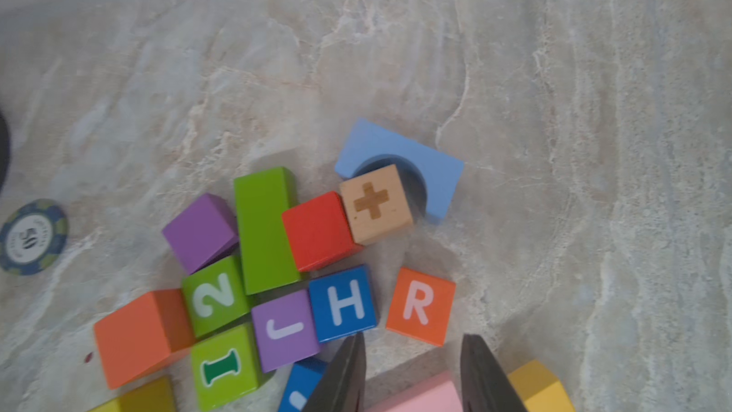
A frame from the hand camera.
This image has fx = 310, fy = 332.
Input: Which way should you move, and how far in each direction, so you point directly at the plain pink block?
Output: 0.3 inches to the right, 2.7 inches down.
Input: How far across, left or right, is the yellow cube at pixel (539,389) from the jaws?
Output: 2.2 inches to the right.
Input: How much approach distance remains between the fingertips and the plain pink block?
Output: 0.9 inches.
